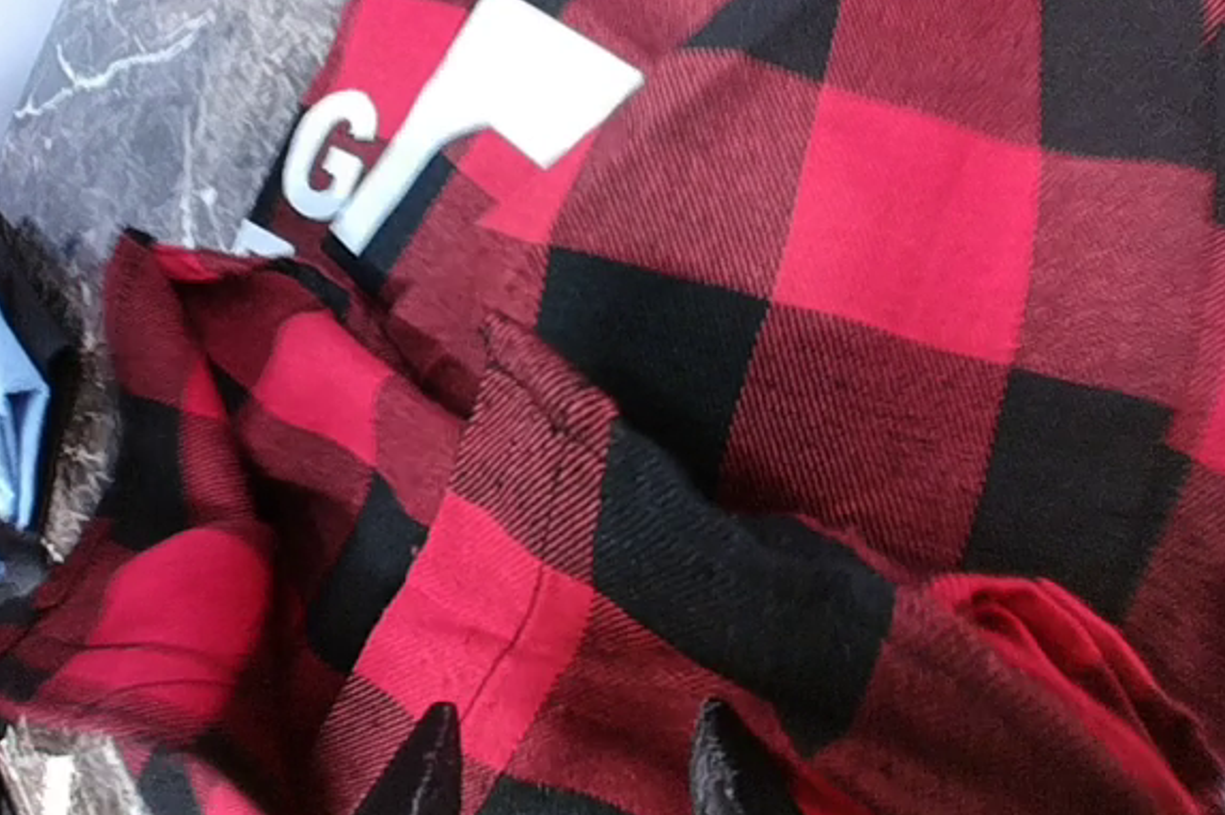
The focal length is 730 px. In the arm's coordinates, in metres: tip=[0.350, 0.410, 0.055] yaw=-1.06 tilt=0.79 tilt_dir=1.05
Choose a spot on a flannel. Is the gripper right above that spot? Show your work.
Flannel: at (871, 212)
Where the gripper would land: (595, 722)
Gap right in the picture ≈ 0.042 m
Gap up in the picture ≈ 0.075 m
Picture right, in the arm's axes = (cos(yaw), sin(yaw)) = (cos(-1.06), sin(-1.06)) = (0.489, -0.872)
Picture up, in the arm's axes = (-sin(yaw), cos(yaw)) = (0.872, 0.489)
Move = gap right × picture right + gap up × picture up = 0.042 × (0.489, -0.872) + 0.075 × (0.872, 0.489) = (0.086, 0.000) m
Goal = tip + move = (0.350, 0.410) + (0.086, 0.000) = (0.436, 0.410) m
Length of the move = √(0.086² + 0.000²) = 0.086 m
Lined up (within 0.02 m)? 0.086 ≥ 0.02, so no
